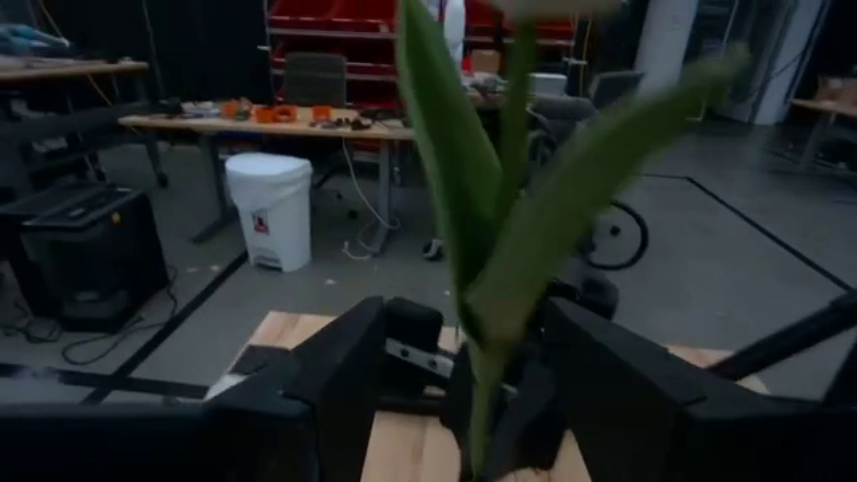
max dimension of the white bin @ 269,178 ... 633 millimetres
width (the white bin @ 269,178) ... 360 millimetres
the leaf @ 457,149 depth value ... 81 millimetres
